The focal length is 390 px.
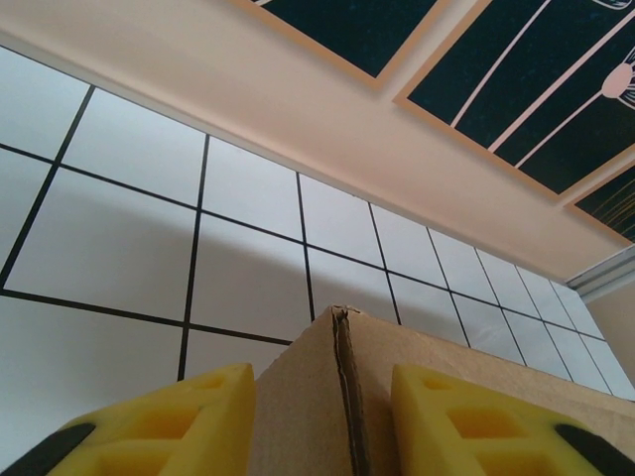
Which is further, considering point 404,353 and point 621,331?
point 621,331

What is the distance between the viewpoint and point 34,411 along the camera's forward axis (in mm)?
182

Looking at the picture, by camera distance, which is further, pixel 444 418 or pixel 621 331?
pixel 621 331

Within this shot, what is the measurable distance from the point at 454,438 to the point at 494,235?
611 mm

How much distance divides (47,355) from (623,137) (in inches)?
24.69

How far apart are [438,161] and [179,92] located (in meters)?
0.31

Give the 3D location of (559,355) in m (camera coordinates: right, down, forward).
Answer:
(0.325, 0.154, 0.519)

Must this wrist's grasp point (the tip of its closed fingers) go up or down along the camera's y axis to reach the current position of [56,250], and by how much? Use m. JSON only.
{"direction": "up", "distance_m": 0.028}

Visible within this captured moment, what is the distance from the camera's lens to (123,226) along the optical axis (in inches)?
10.41

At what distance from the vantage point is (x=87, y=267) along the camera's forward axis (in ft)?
0.77

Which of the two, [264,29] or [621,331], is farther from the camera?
[621,331]

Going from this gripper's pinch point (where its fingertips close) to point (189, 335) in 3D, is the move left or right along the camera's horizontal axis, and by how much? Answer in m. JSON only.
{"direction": "left", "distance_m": 0.081}

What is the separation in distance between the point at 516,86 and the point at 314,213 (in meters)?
0.26

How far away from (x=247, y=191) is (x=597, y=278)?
70.9 centimetres

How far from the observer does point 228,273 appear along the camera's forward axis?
0.29 metres

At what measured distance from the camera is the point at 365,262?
0.40m

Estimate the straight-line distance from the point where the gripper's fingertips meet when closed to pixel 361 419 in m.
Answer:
0.01

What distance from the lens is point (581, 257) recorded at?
0.70 meters

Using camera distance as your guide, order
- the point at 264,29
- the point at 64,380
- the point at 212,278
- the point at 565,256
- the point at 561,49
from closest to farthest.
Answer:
the point at 64,380 → the point at 212,278 → the point at 264,29 → the point at 561,49 → the point at 565,256

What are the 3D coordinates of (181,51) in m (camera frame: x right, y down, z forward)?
(-0.120, -0.169, 0.349)

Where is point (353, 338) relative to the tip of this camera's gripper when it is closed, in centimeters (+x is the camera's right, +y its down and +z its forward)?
(0.9, -0.8, 1.1)

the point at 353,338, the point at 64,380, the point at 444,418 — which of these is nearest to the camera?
the point at 444,418

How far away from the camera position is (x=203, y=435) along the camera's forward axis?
0.202 feet

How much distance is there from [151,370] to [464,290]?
375 mm

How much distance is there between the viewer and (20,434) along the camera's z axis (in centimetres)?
17.5

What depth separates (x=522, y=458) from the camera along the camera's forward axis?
2.32 inches

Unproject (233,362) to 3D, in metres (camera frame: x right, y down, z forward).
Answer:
(-0.053, 0.079, 0.253)
